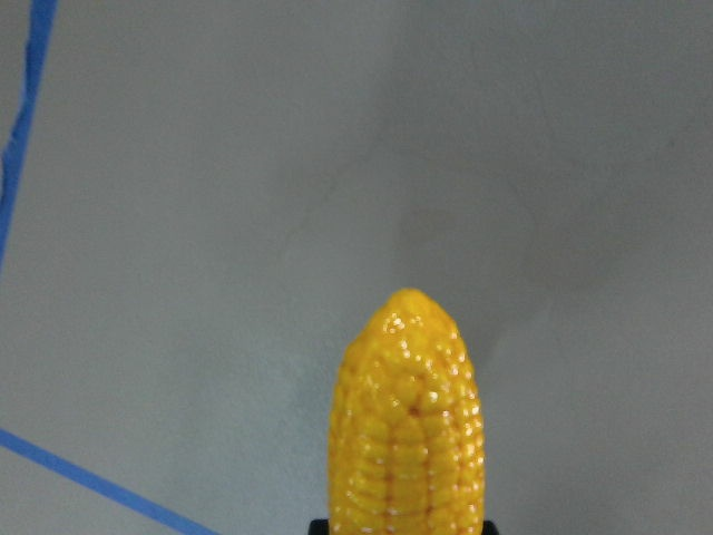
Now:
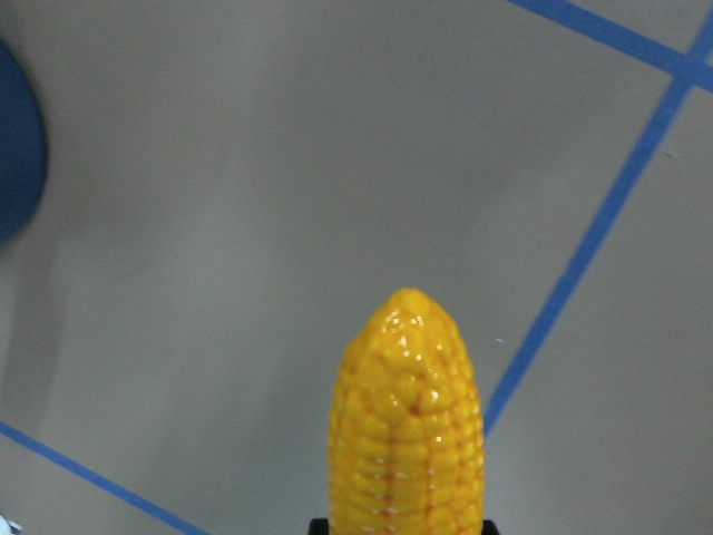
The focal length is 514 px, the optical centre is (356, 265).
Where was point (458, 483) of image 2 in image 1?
moved
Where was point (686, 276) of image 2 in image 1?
out of view
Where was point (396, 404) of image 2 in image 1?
moved
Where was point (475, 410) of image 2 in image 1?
moved
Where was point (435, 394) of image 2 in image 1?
moved
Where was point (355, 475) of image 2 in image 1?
moved
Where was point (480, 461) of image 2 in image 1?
moved
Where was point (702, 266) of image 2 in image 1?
out of view
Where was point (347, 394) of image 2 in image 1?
moved
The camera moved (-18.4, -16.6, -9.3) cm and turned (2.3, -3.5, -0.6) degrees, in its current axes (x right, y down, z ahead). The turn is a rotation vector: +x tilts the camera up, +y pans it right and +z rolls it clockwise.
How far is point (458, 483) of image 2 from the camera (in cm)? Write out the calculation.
Match in image 1: it moved, so can't triangulate
Depth ≈ 14.2 cm
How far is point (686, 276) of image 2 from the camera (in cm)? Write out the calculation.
Match in image 1: out of view, so can't triangulate
Depth ≈ 26.9 cm
